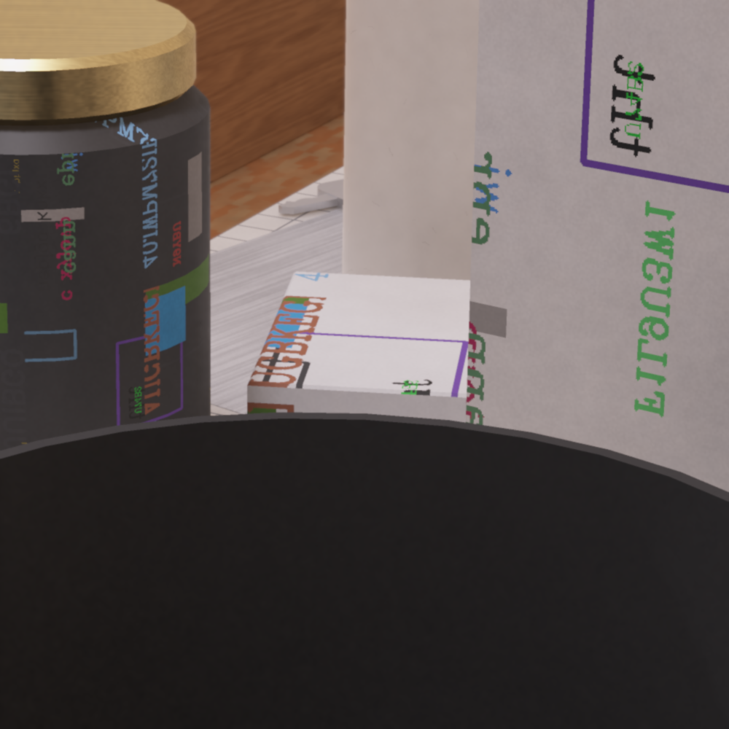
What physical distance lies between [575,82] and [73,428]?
0.145 m

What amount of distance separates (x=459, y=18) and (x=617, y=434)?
22.0 centimetres

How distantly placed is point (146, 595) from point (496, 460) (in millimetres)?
66

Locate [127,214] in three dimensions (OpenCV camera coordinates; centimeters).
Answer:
(-5.3, -3.3, 62.3)

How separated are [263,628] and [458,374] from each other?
0.683ft

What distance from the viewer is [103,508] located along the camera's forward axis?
1.583 ft

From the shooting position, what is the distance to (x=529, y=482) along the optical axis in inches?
18.99

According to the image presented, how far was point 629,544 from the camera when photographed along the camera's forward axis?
0.474 m

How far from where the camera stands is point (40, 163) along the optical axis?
61.0 centimetres

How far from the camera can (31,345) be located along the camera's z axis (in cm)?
62.5

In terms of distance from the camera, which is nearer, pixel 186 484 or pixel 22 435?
pixel 186 484

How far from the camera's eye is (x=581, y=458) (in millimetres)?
476

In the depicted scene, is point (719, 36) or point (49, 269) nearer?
point (719, 36)

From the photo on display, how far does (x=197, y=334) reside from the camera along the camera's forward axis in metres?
0.653

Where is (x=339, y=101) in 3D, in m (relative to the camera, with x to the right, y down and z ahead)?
(-0.031, -0.319, 3.379)

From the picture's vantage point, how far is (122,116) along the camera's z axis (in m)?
0.620

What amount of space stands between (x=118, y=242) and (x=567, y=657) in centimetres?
18.1

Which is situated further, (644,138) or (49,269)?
(49,269)

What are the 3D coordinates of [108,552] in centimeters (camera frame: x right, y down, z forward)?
(-4.5, 3.3, 48.6)

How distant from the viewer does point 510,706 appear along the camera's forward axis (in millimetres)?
497

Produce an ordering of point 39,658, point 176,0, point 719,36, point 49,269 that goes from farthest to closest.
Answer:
point 176,0
point 49,269
point 719,36
point 39,658

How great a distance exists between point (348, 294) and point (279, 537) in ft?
0.871

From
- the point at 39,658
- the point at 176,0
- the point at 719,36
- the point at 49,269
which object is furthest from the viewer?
the point at 176,0
